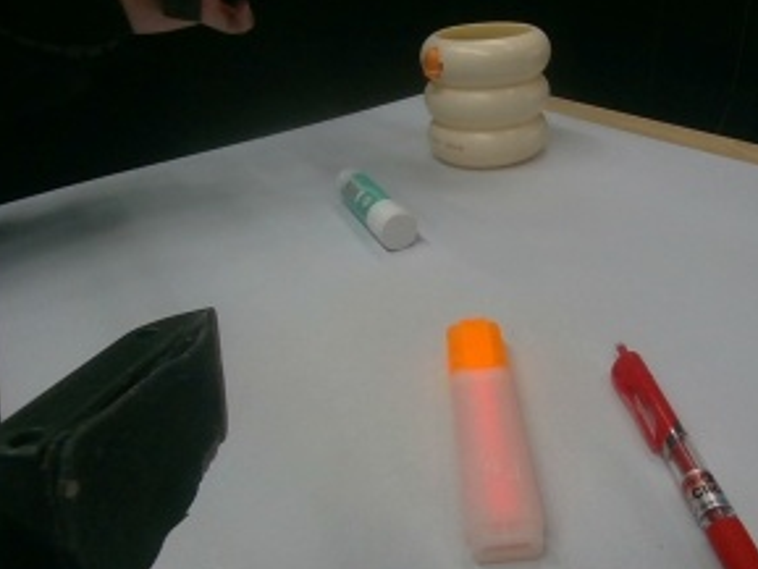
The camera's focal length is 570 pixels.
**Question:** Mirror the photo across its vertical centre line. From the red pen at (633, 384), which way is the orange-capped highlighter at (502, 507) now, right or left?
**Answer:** Right.

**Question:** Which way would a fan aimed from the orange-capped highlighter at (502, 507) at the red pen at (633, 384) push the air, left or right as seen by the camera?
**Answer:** Right.

